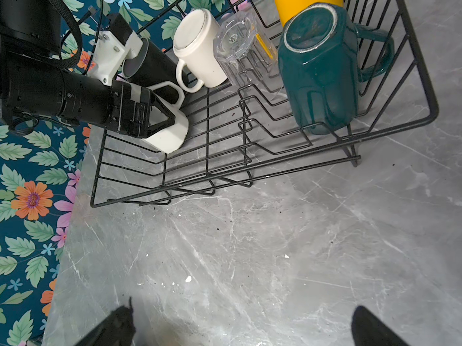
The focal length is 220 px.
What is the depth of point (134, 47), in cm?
33.2
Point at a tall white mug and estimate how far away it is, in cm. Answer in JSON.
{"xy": [196, 30], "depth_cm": 34.5}
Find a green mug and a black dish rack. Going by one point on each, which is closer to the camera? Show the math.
Green mug: at (322, 73), depth ≈ 20.2 cm
Black dish rack: at (247, 143), depth ≈ 37.7 cm
Depths: 20.2 < 37.7
Closer: green mug
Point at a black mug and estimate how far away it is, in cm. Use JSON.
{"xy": [150, 69], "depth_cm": 39.3}
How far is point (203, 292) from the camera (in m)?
0.353
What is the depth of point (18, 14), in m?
0.218
